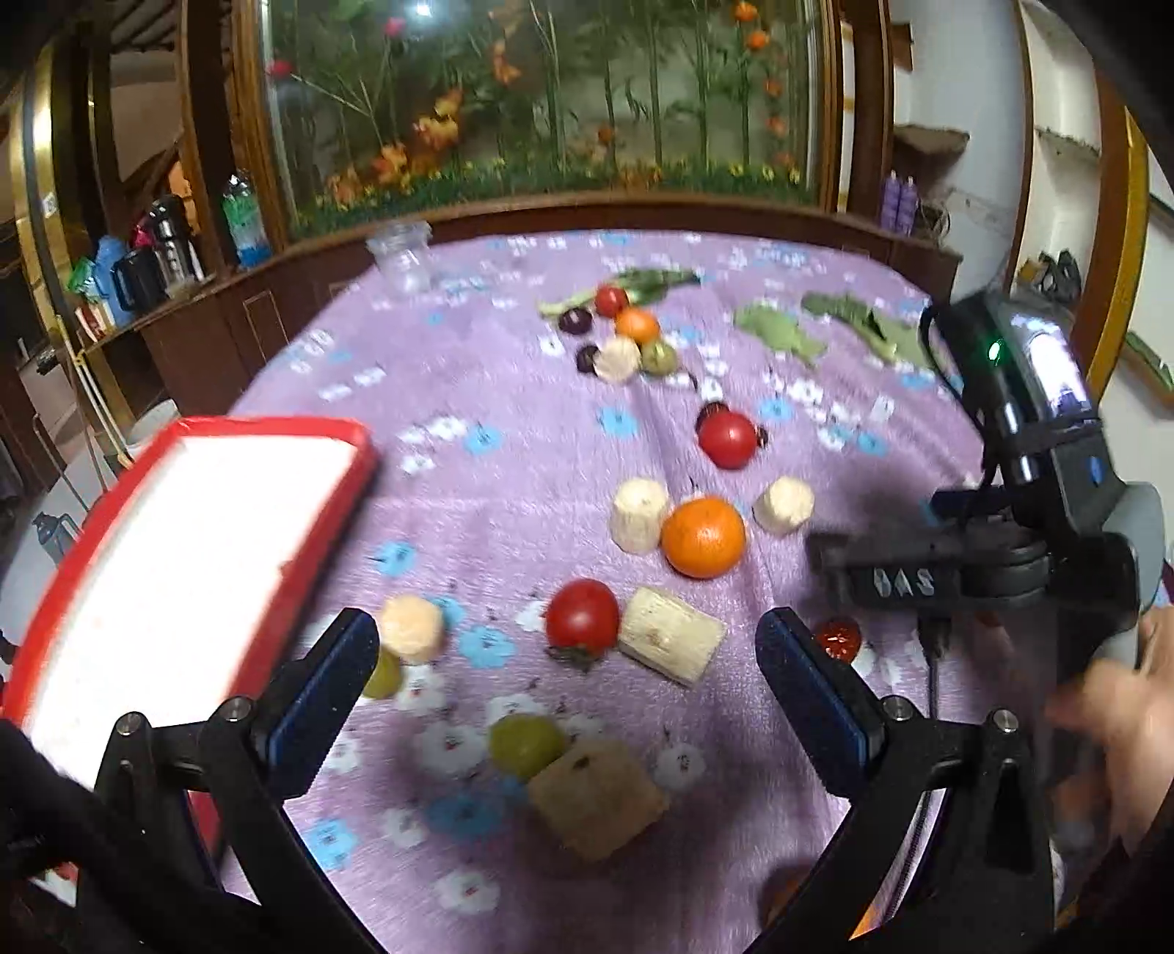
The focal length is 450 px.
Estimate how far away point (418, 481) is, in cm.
25.3
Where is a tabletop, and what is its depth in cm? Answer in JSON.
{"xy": [513, 412], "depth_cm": 29.7}
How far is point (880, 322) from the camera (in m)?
0.374
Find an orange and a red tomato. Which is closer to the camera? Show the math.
Orange: at (703, 536), depth ≈ 17.9 cm
Red tomato: at (581, 615), depth ≈ 15.8 cm
Depths: 15.8 < 17.9
Closer: red tomato
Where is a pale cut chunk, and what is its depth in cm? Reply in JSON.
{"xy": [671, 635], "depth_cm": 15.0}
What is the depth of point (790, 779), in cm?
12.3
